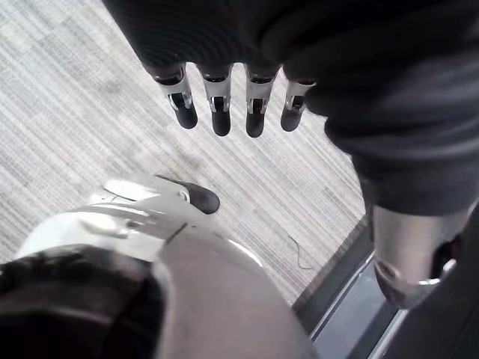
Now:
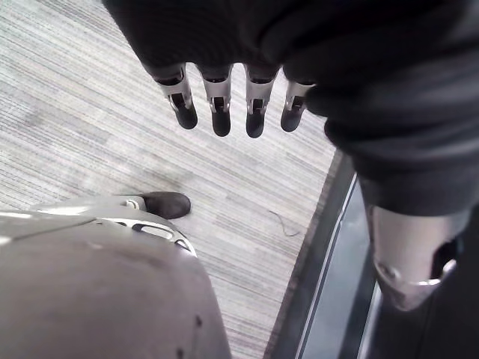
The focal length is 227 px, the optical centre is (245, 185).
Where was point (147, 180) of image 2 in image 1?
[189, 171]
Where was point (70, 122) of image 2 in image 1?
[143, 99]
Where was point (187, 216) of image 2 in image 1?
[213, 215]
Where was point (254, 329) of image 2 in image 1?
hidden
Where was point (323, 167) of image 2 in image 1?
[357, 213]
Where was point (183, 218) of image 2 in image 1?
[209, 216]
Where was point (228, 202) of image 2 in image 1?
[254, 215]
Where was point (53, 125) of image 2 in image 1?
[128, 98]
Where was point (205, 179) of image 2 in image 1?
[240, 186]
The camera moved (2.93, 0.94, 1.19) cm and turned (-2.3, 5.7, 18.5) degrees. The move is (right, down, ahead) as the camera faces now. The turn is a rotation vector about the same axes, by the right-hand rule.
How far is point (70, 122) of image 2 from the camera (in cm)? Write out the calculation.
In image 1: (143, 99)
Lens distortion: small
Without the rotation = (143, 99) rotated by (2.3, -5.7, -18.5) degrees = (87, 127)
Shift in x = 87 - 70 = 17 px
Pixels from centre = 87 - 245 = -158 px
Depth = (focal length × move right - pixels from centre × move ahead) / shift = (227 × 2.93 - (-158) × 1.19) / 17 = (665.11 - (-188.02)) / 17 = 853.13 / 17 = 50.2 cm
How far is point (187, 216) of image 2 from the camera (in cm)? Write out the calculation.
In image 1: (213, 215)
Lens distortion: small
Without the rotation = (213, 215) rotated by (2.3, -5.7, -18.5) degrees = (200, 219)
Shift in x = 200 - 187 = 13 px
Pixels from centre = 200 - 245 = -45 px
Depth = (focal length × move right - pixels from centre × move ahead) / shift = (227 × 2.93 - (-45) × 1.19) / 13 = (665.11 - (-53.55)) / 13 = 718.66 / 13 = 55.3 cm
